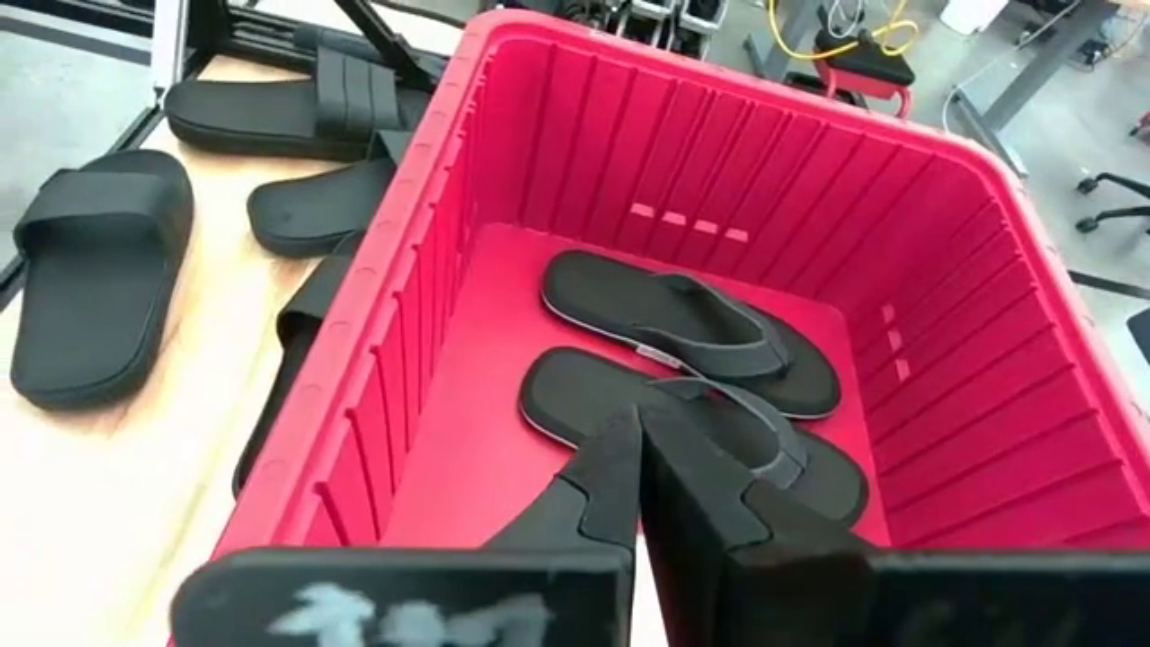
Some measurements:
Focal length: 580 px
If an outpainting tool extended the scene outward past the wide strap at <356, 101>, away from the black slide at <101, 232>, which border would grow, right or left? right
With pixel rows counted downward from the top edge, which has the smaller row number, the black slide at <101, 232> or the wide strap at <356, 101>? the wide strap
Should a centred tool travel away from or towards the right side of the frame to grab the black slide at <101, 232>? away from
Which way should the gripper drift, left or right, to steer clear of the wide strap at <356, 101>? right
